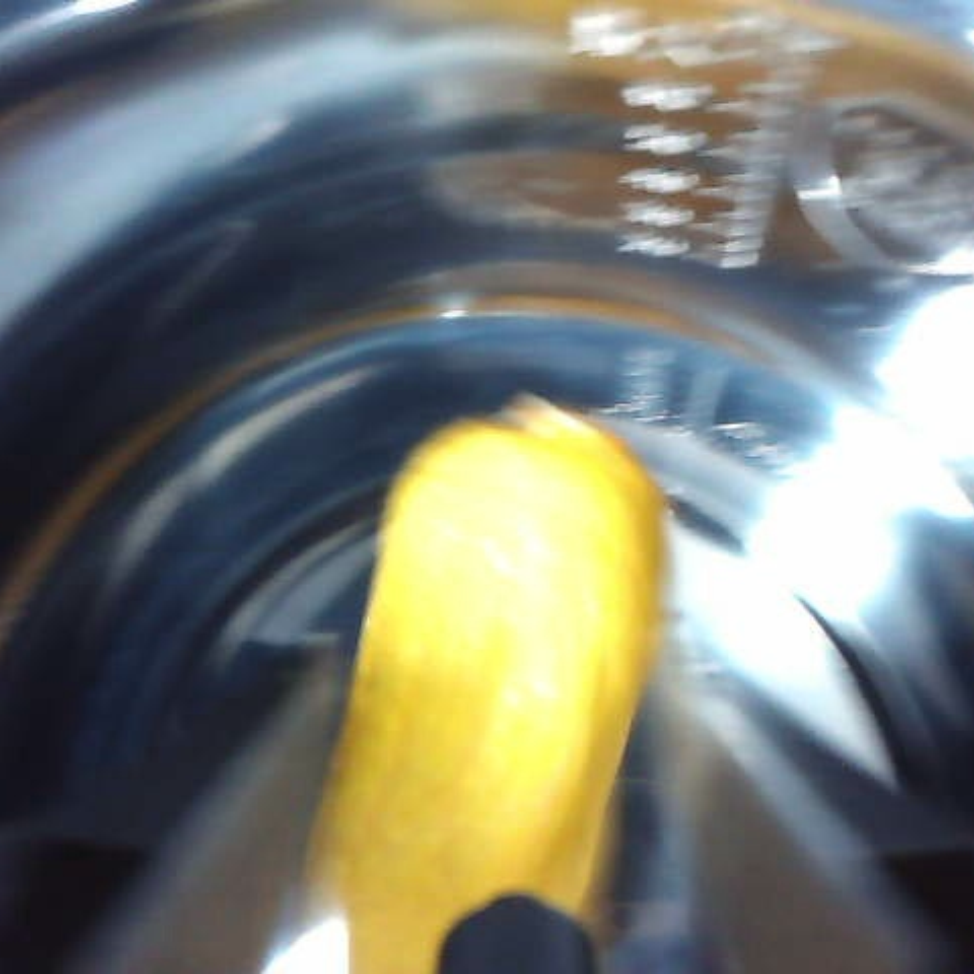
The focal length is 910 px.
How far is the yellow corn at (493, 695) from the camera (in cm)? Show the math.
Physical span ≈ 3.9 cm
Edges: (356, 668), (632, 724)
Apparent span = √((632 − 356)² + (724 − 668)²) = 282 px
Distance = focal length × physical span ÷ apparent span = 910 × 3.9 ÷ 282 = 12.6 cm
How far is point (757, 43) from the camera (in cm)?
10.5
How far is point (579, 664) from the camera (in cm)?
11.9
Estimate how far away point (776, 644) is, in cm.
16.7
